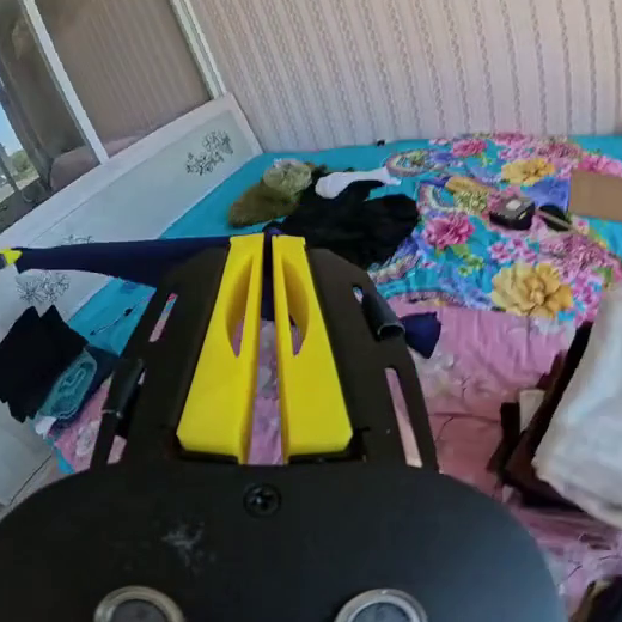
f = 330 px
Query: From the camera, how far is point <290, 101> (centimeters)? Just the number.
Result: 163.4
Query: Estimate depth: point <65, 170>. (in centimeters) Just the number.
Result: 118.3
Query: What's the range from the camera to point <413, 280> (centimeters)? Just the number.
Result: 91.2
